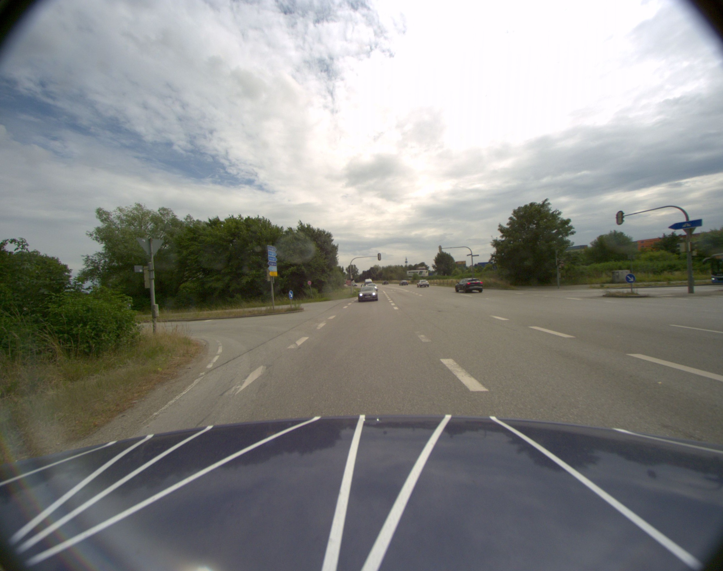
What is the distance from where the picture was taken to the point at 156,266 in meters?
35.0

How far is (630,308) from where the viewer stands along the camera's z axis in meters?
11.0

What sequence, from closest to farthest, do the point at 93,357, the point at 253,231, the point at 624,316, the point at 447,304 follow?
the point at 93,357
the point at 624,316
the point at 447,304
the point at 253,231

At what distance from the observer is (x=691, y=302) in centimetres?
1213

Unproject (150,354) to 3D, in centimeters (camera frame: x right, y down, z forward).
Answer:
(-545, 170, 651)

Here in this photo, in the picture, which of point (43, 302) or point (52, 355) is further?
point (43, 302)

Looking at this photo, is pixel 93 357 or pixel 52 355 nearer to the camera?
pixel 52 355

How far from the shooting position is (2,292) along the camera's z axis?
21.7ft

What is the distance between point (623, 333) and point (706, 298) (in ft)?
41.2

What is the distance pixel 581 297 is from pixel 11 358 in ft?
77.3

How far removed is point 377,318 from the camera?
466 inches

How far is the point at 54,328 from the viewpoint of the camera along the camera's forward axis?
6151 mm

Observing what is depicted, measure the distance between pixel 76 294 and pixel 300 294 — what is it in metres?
25.0

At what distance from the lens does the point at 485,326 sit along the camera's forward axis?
337 inches

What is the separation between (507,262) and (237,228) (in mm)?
35475

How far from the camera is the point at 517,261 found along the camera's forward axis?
33.6m

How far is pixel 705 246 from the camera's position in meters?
36.5

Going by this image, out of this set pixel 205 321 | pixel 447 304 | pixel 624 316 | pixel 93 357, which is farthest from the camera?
pixel 205 321

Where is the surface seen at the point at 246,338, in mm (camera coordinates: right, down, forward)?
(-4417, 1911, 9606)

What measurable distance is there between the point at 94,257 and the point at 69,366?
3435cm

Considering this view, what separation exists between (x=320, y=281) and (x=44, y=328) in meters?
30.5

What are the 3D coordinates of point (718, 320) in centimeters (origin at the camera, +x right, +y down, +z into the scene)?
(1110, 99, 793)
